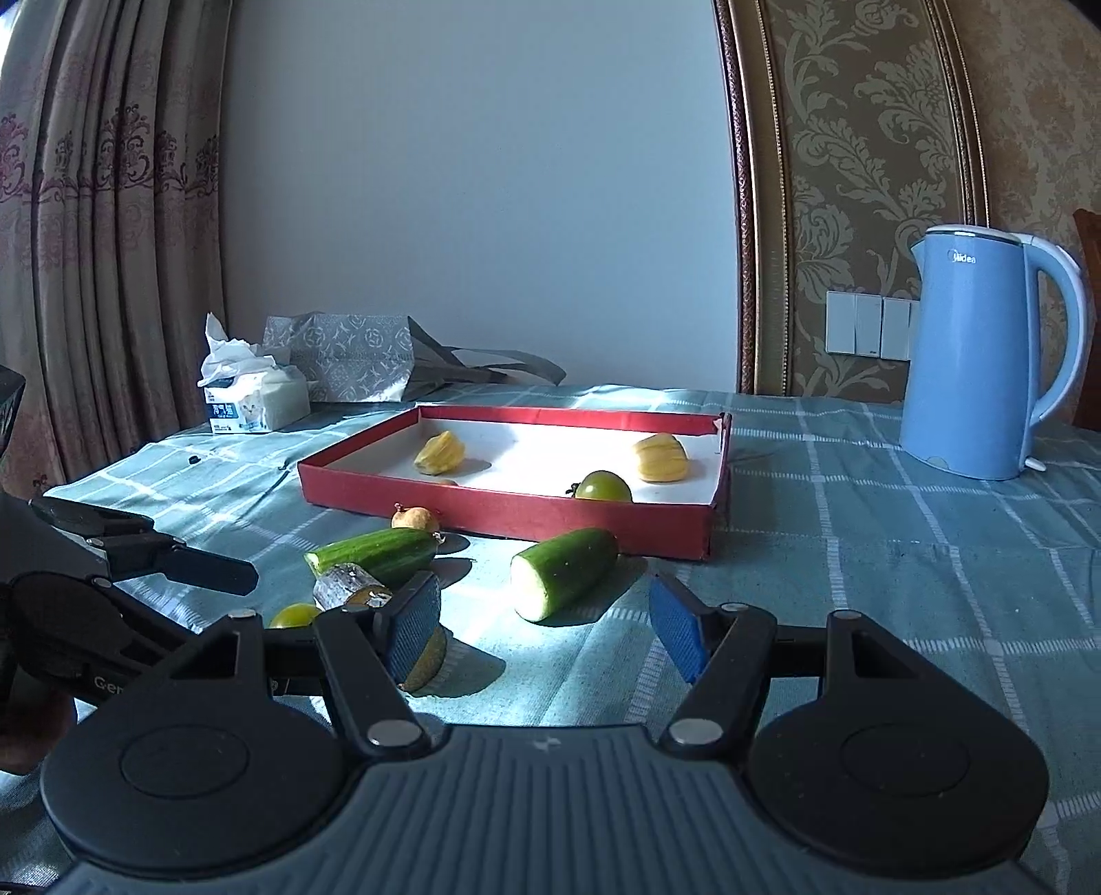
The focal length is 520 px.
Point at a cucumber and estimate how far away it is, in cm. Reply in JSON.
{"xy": [552, 573], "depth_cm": 24.0}
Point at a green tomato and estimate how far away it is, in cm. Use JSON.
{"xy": [602, 482], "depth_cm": 32.3}
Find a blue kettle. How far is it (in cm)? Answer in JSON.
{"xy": [972, 408], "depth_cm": 34.6}
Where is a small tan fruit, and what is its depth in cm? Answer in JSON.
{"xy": [663, 461], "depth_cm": 38.3}
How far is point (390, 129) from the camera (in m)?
0.855
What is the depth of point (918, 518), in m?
0.303
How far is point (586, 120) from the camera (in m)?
0.727
